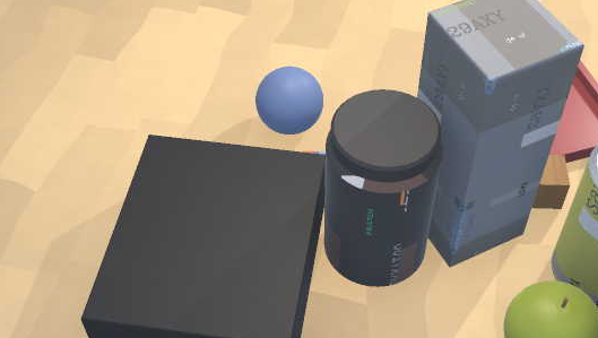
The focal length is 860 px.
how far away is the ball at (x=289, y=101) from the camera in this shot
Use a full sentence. Along the camera's viewing axis, the ball at (x=289, y=101) is 0.685 meters out.
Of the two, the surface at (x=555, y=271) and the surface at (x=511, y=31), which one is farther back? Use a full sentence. Between the surface at (x=511, y=31) and the surface at (x=555, y=271), the one that lies farther from the camera is the surface at (x=555, y=271).
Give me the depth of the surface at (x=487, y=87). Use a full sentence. The depth of the surface at (x=487, y=87) is 0.494 meters.
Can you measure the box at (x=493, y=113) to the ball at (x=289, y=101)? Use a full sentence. The ball at (x=289, y=101) lies at a distance from the box at (x=493, y=113) of about 0.212 meters.
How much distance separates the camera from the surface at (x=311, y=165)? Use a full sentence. Seen from the camera, the surface at (x=311, y=165) lies at a depth of 0.633 meters.
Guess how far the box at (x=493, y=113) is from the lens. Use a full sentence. The depth at the box at (x=493, y=113) is 0.514 meters.
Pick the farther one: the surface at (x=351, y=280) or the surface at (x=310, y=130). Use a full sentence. Out of the surface at (x=351, y=280) and the surface at (x=310, y=130), the one further from the camera is the surface at (x=310, y=130).
